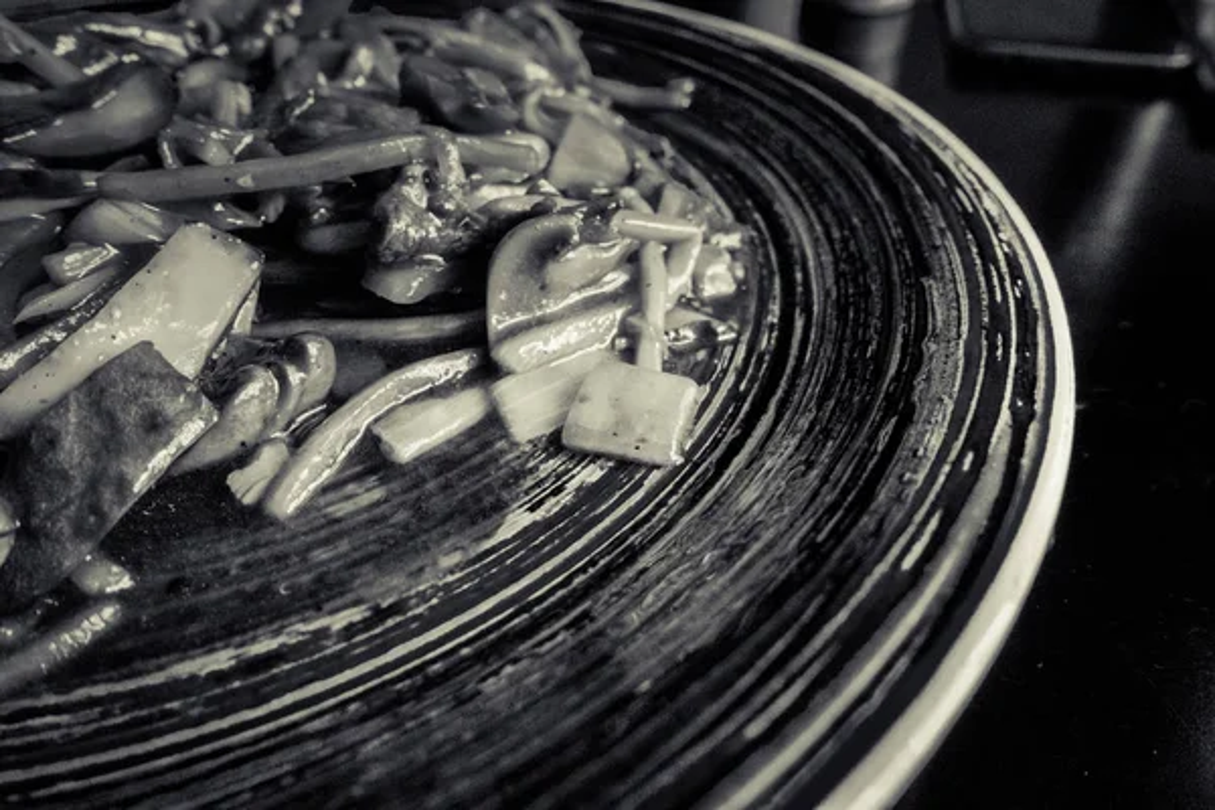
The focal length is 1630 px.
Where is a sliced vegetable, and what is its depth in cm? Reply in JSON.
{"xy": [308, 169], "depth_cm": 30.1}
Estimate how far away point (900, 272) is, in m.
0.315
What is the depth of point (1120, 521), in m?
0.283
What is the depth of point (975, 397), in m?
0.280
